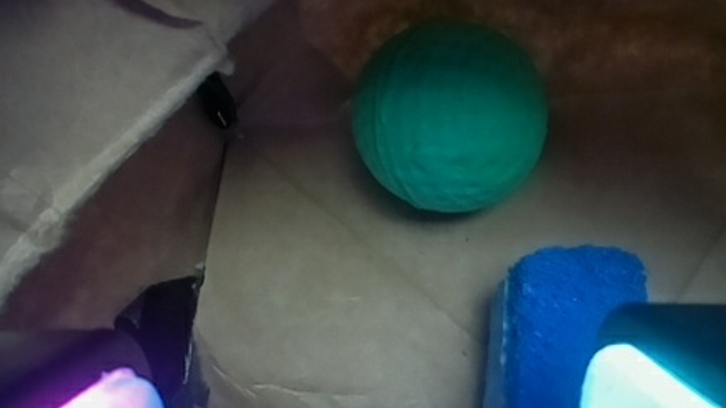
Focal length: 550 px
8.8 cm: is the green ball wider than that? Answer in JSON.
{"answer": false}
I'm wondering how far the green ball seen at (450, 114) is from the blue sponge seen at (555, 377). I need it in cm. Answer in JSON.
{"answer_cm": 4.8}
